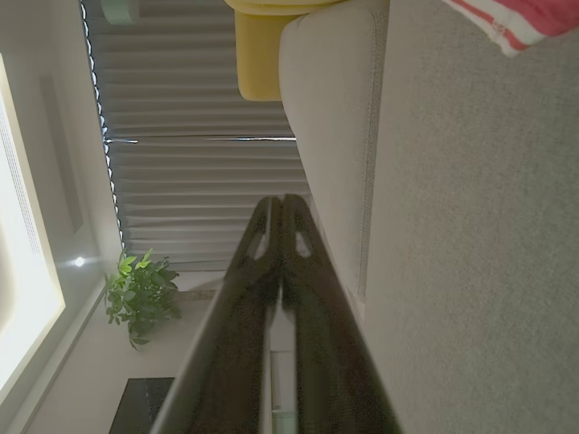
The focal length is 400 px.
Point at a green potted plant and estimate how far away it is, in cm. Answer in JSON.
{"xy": [139, 293], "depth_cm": 351.4}
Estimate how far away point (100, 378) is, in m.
3.147
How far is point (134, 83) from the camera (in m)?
3.699
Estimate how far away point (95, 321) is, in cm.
378.7
